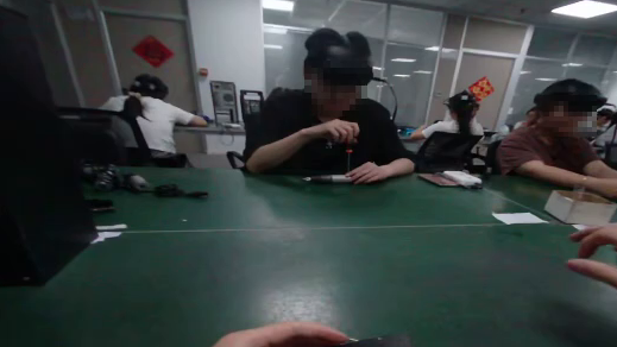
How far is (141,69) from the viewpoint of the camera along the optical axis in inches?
219.36

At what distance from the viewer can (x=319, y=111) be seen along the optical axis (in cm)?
119.9

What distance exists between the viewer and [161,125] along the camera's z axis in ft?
8.836

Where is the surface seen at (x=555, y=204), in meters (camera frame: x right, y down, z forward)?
(0.585, 0.087, 0.807)

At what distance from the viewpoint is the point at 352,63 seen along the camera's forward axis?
1.130 metres

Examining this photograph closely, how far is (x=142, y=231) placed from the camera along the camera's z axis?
2.185 feet

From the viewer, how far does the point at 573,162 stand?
1452 mm

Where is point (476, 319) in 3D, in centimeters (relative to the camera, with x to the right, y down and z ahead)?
(18.6, 21.1, 35.6)

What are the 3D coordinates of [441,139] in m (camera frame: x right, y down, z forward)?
(1.037, -0.350, 2.940)

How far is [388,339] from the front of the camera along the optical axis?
26.1 cm

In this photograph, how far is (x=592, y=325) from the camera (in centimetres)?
33.6

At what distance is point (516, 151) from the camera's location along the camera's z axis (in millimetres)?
1427

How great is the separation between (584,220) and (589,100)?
2.918 ft
